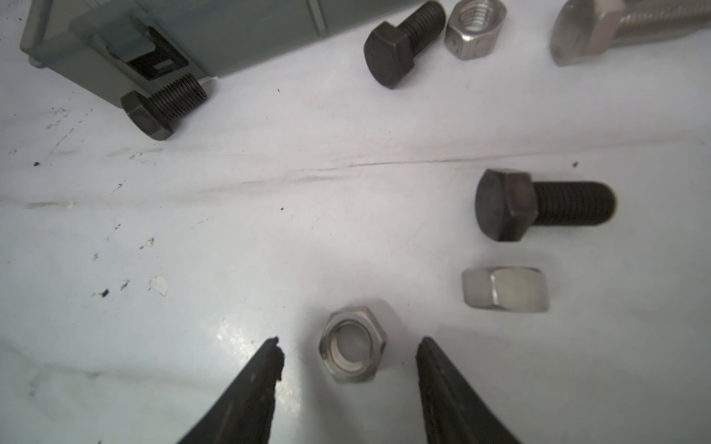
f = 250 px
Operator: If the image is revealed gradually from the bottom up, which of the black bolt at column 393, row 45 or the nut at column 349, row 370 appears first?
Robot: The nut
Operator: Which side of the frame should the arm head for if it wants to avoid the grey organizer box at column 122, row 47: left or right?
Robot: Right
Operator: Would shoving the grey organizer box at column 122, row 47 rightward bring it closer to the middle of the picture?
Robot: Yes
